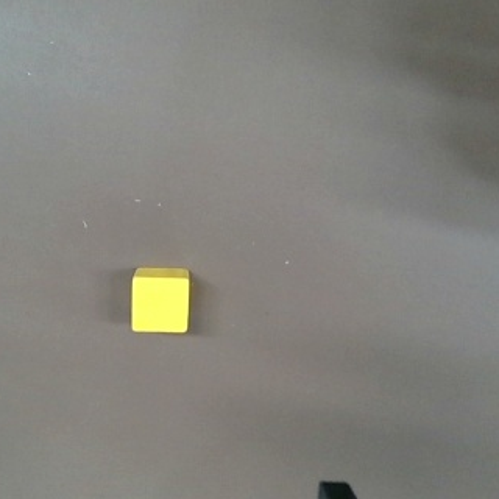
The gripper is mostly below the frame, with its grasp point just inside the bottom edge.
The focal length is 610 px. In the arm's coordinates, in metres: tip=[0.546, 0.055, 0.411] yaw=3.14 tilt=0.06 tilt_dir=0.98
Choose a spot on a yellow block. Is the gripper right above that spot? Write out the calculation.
Yellow block: pixel (162, 298)
Spot straight below the gripper: (183, 275)
Gap right in the image: about -0.018 m
Gap up in the image: about -0.018 m
Image right, in the arm's axes = (cos(yaw), sin(yaw)) = (cos(3.14), sin(3.14)) = (-1.000, 0.002)
Image up, in the arm's axes = (-sin(yaw), cos(yaw)) = (-0.002, -1.000)
Move = gap right * image right + gap up * image up = -0.018 * (-1.000, 0.002) + (-0.018) * (-0.002, -1.000) = (0.018, 0.018) m
Goal = tip + move = (0.546, 0.055) + (0.018, 0.018) = (0.564, 0.073) m
Distance to move = sqrt(0.018^2 + 0.018^2) = 0.025 m
Lined up (within 0.02 m)? 0.025 >= 0.02, so no
